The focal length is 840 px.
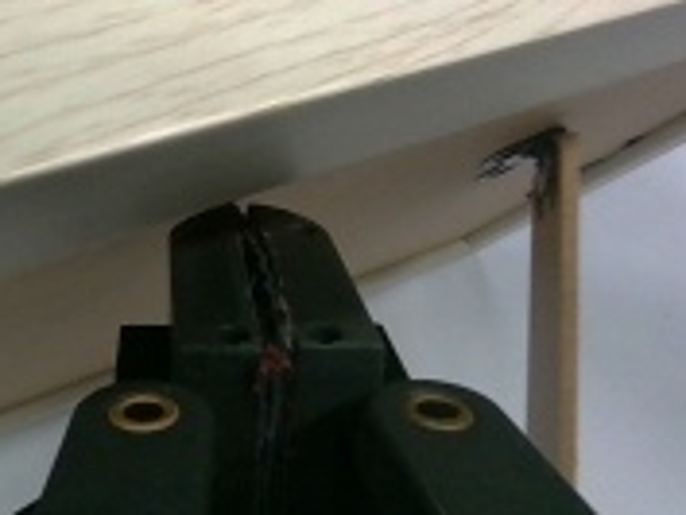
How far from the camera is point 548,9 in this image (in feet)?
0.336

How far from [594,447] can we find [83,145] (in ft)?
0.806

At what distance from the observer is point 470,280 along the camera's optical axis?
0.316 m

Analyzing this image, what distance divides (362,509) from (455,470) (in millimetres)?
17

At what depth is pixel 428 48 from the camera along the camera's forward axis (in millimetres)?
91

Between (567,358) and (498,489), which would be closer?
(498,489)

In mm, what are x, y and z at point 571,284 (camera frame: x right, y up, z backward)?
(37, -5, -152)

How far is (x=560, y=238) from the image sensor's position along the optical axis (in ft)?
0.511

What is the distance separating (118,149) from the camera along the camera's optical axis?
71mm

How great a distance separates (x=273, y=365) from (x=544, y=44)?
0.053 metres

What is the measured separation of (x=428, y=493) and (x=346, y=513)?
0.071ft

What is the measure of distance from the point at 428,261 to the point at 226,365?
0.240 m

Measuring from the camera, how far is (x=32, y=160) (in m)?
0.067

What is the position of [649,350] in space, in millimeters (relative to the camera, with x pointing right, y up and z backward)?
(102, -32, -318)

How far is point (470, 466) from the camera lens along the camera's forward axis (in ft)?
0.227

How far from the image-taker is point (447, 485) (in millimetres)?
66

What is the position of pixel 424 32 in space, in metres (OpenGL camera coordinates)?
(0.008, 0.023, -0.091)

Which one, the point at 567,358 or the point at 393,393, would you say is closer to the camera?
the point at 393,393

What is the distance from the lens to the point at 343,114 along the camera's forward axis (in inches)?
3.52

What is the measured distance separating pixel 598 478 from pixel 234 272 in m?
0.215
